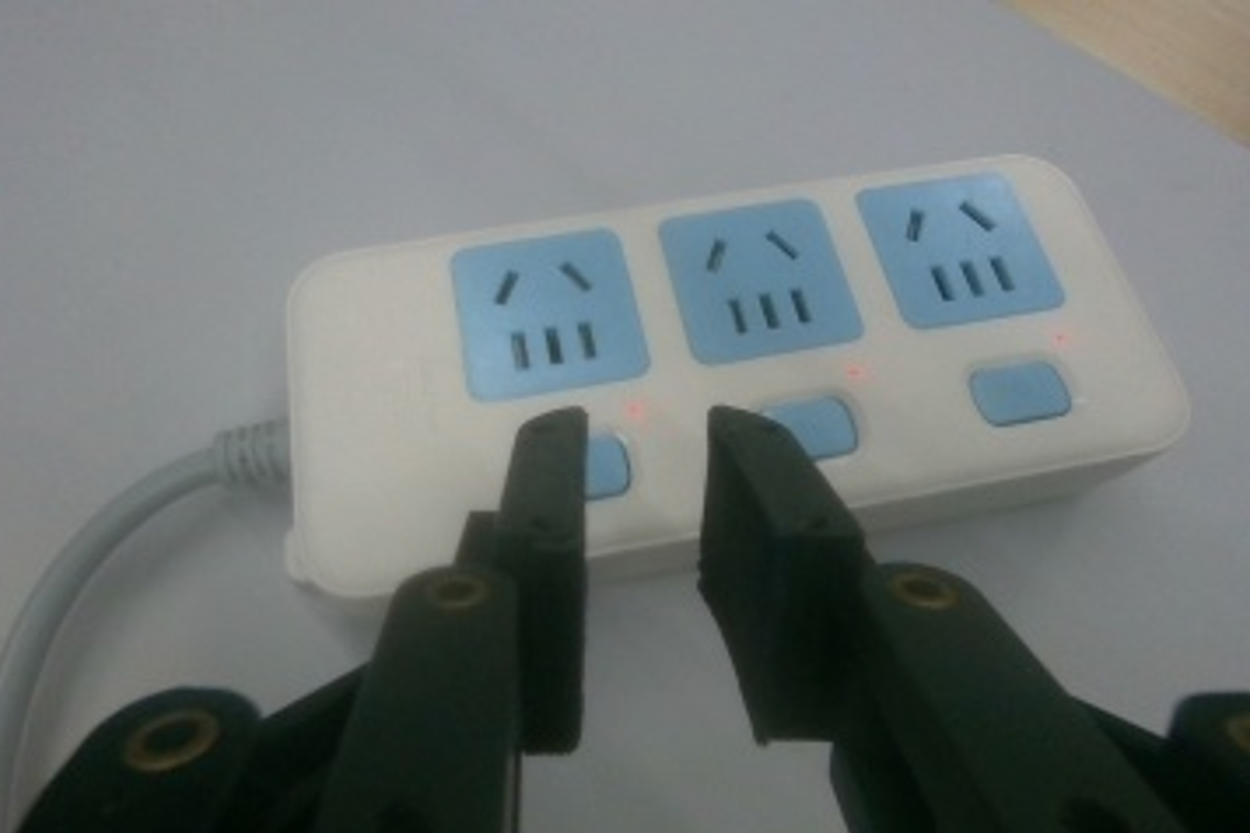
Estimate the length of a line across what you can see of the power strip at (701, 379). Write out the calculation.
Physical size ≈ 16.3 cm
Endpoints: (296, 439), (1141, 315)
Size in pixels = √((1141 - 296)² + (439 - 315)²) = 854 px
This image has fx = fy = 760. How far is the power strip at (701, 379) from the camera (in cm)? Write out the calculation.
Depth = focal length · physical size / size in pixels = 760 · 16.3 / 854 = 14.5 cm
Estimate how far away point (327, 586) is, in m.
0.127
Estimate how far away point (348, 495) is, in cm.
13.3
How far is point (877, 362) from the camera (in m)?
0.143
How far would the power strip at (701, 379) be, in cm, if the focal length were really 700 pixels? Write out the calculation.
Depth = focal length · physical size / size in pixels = 700 · 16.3 / 854 = 13.4 cm
